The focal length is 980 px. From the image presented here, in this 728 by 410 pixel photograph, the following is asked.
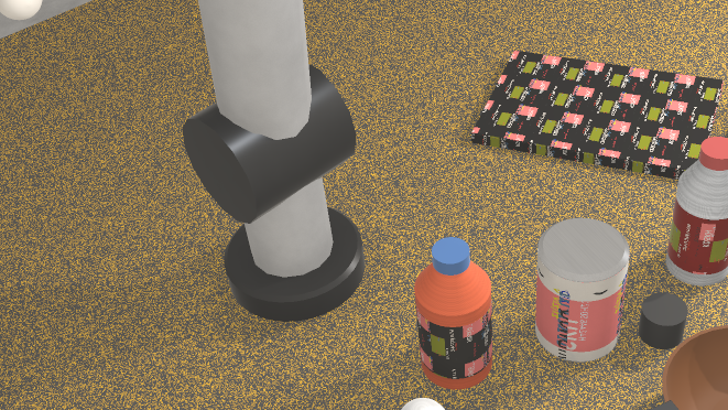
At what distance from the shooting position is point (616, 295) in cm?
80.6

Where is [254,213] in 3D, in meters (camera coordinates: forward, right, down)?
(0.821, -0.091, 0.007)

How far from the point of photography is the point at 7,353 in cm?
92.9

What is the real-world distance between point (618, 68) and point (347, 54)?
334 mm

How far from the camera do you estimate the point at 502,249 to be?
965 millimetres

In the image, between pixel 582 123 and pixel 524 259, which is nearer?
pixel 524 259

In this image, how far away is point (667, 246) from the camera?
3.017 feet

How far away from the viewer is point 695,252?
88.1 cm

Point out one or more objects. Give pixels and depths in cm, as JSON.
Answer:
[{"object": "can", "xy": [580, 289], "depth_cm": 78.9}, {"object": "bottle", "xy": [706, 215], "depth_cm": 84.9}]

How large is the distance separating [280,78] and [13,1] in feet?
1.79

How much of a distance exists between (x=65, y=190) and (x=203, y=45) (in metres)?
0.30

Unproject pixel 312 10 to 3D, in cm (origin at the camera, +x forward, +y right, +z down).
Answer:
(133.3, -7.0, -26.3)

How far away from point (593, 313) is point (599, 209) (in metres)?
0.21

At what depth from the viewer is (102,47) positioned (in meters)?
1.32

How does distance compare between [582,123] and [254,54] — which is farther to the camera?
[582,123]

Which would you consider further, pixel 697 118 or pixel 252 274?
pixel 697 118

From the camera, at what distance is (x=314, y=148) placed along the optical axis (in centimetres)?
82.8

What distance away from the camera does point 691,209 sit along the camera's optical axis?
85.5 centimetres
